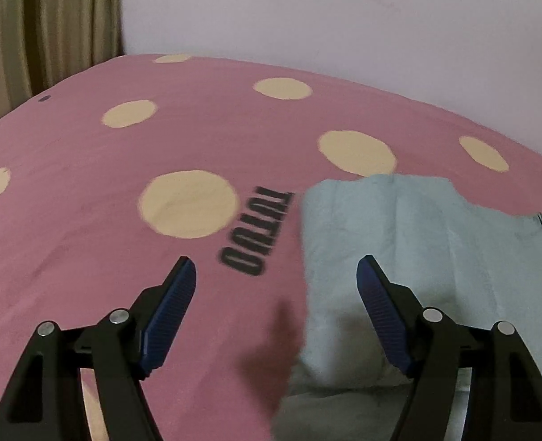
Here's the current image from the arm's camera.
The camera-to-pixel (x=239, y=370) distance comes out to 18 cm.
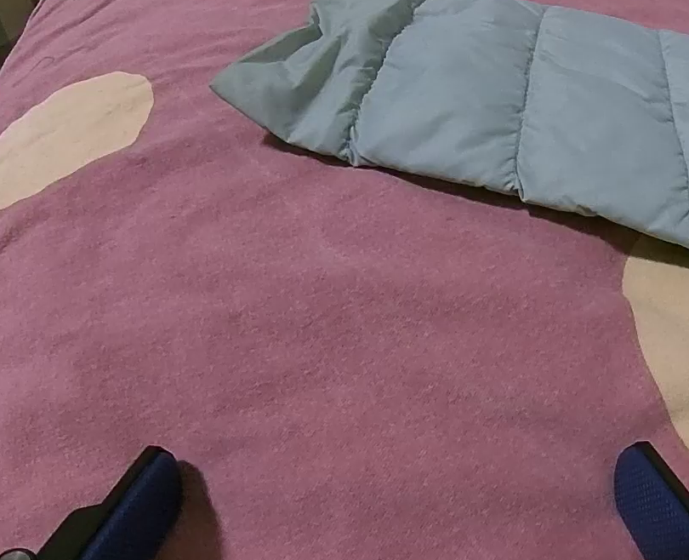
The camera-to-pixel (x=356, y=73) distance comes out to 18 cm.
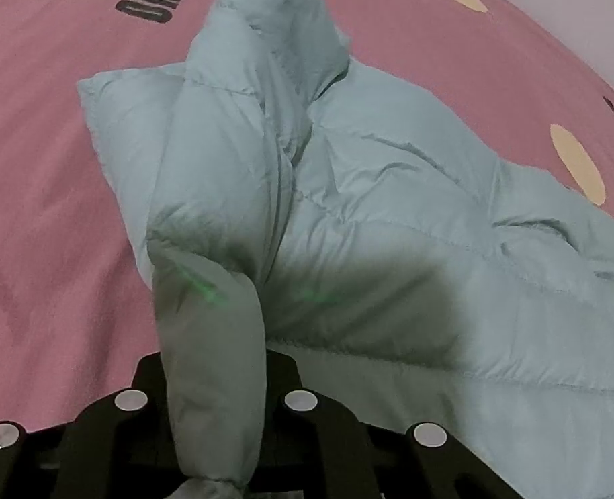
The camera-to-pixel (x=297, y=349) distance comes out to 15 cm.
